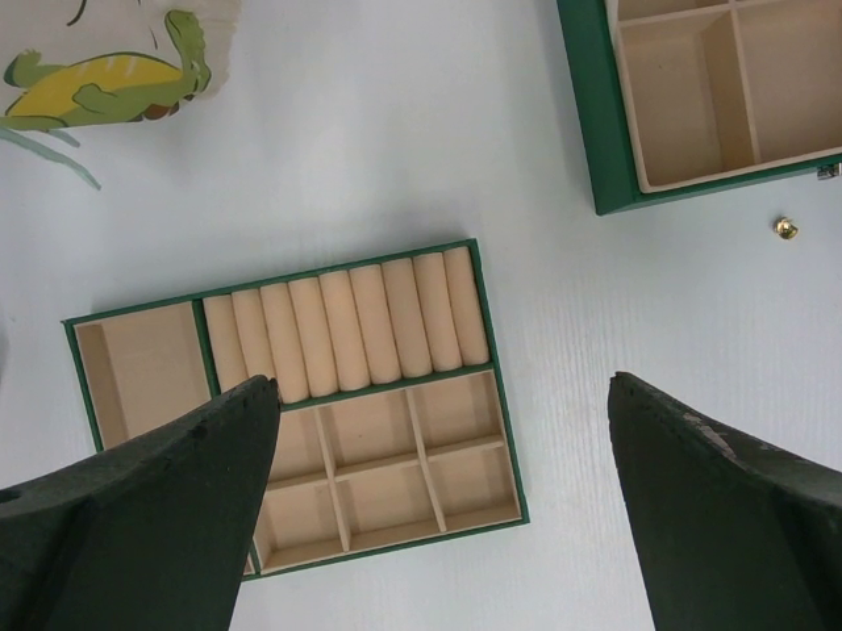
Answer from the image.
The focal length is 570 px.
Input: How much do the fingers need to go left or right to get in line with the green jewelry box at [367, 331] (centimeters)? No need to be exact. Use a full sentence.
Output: Centering the tool tip on the green jewelry box at [367, 331] calls for a sideways translation of 4 cm left.
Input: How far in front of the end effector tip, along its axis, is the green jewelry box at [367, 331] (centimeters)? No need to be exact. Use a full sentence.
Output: Along the tool axis, the green jewelry box at [367, 331] sits beyond the tool tip by 10 cm.
